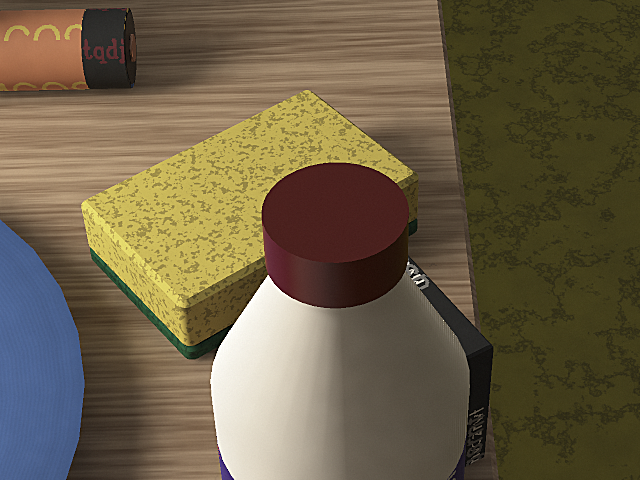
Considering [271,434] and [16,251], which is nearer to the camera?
[271,434]

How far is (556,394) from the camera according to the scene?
4.981ft

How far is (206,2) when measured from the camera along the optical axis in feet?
2.088

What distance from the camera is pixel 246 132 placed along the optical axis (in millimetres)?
525

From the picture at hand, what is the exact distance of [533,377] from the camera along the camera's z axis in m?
1.536

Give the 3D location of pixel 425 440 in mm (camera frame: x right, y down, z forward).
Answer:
(23, 43, 305)

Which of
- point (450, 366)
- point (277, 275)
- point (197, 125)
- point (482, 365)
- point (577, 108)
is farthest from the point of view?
point (577, 108)

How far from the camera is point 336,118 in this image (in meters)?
0.529

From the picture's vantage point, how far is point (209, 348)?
19.03 inches

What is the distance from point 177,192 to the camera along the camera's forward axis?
502 mm

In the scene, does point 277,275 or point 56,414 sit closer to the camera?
point 277,275

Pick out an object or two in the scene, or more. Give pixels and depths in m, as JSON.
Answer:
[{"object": "sponge", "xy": [212, 219], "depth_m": 0.491}]

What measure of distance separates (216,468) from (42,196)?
5.92 inches

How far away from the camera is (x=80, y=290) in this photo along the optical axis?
1.668ft

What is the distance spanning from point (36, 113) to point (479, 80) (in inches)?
54.43

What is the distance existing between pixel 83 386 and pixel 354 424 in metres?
0.177

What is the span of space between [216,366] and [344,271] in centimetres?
5.7

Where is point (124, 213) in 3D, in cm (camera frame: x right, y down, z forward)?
(-6.8, -0.9, 49.5)
